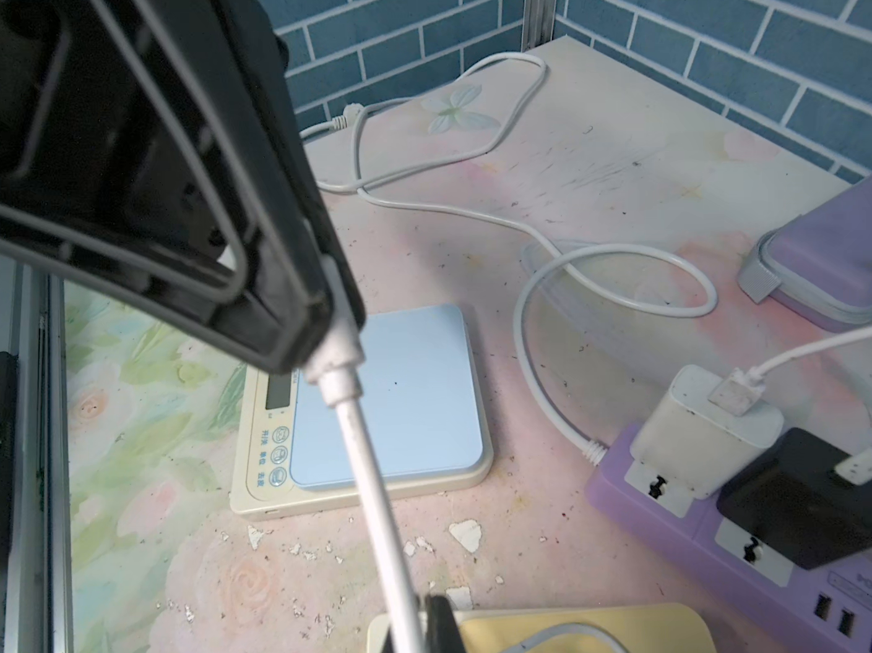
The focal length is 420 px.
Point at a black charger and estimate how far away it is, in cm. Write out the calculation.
Position in the image: (817, 516)
Edge pixels: (787, 558), (845, 453)
Size in pixels = √((845 - 787)² + (558 - 453)²) = 120 px
Actual size ≈ 5.7 cm
Distance from the camera = focal length × actual size / size in pixels = 420 × 5.7 / 120 = 19.9 cm
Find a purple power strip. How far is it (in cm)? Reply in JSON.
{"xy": [850, 617], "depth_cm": 19.9}
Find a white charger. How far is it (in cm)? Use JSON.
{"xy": [694, 444], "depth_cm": 21.1}
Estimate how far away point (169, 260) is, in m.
0.076
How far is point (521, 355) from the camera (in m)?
0.319
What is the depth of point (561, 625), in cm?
20.7
